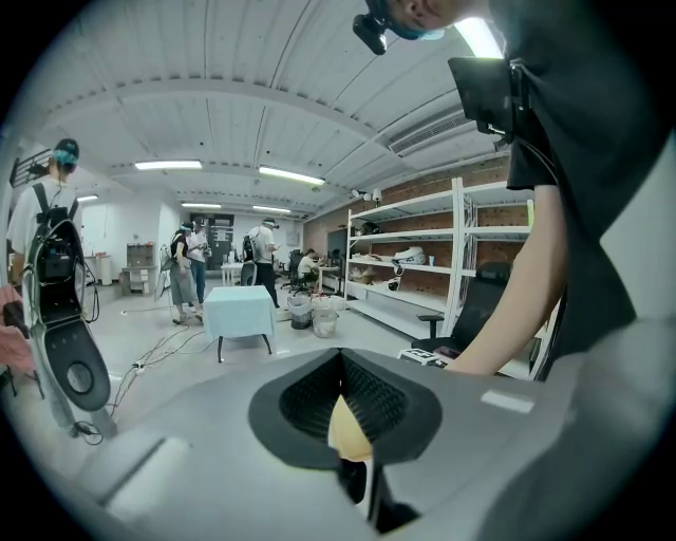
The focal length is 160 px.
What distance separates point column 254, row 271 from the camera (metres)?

Approximately 2.274 metres.

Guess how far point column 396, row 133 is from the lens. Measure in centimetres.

Point column 396, row 133 sits about 182.4 centimetres away.

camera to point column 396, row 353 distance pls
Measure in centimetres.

Roughly 171.4 centimetres from the viewpoint.

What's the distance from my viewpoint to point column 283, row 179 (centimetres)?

Approximately 350.6 centimetres.

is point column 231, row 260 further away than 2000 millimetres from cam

yep

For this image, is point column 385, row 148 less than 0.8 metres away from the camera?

nope

